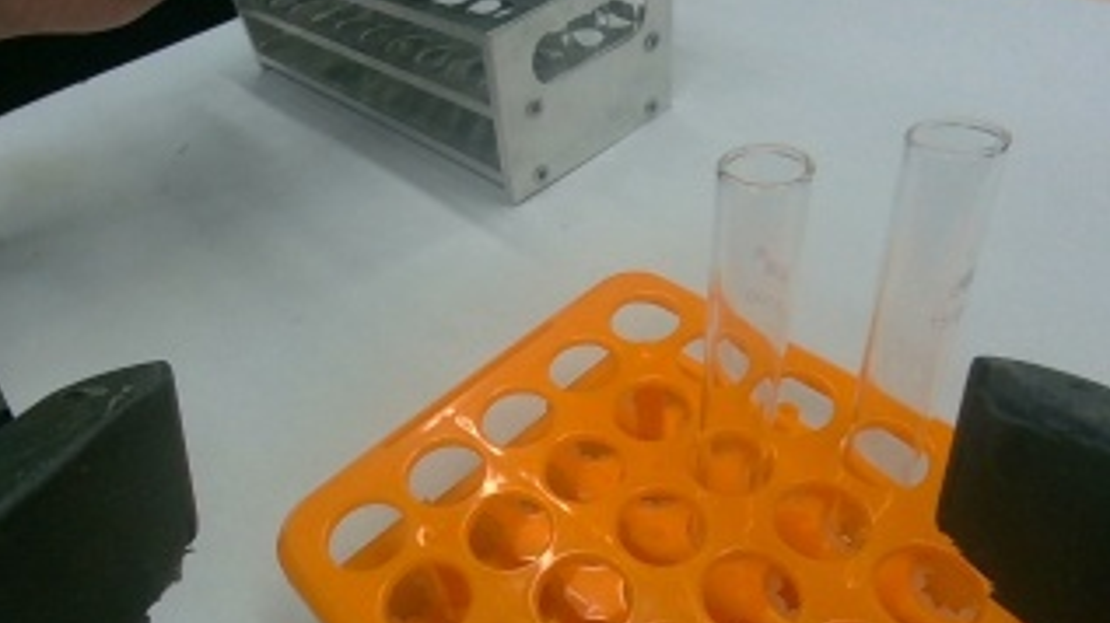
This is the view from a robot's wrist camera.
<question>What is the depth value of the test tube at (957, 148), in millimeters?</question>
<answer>115 millimeters</answer>
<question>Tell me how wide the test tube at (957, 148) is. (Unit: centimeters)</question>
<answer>1.4 centimeters</answer>
